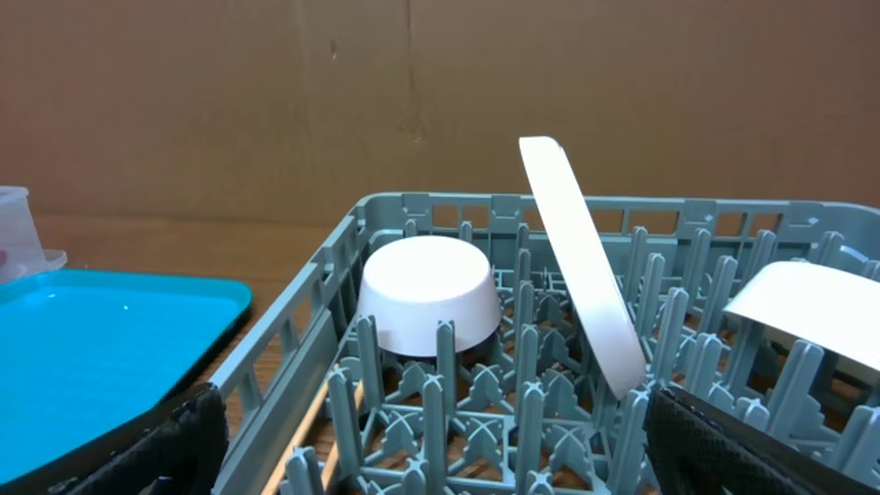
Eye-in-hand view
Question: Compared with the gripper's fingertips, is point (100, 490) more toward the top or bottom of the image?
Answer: Point (100, 490) is nearer the bottom of the image than the gripper's fingertips.

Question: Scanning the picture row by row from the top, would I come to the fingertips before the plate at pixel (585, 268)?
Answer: No.

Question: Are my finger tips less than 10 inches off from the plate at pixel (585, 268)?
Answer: yes

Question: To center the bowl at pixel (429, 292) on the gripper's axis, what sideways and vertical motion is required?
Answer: The sideways and vertical offset from the gripper's axis to the bowl at pixel (429, 292) is 6 millimeters to the left and 90 millimeters down.

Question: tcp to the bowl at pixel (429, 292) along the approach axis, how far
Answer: 202 millimeters in the pointing direction.

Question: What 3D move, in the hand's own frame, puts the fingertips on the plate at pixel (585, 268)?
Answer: Move 73 millimeters to the right, 31 millimeters down and 126 millimeters forward.

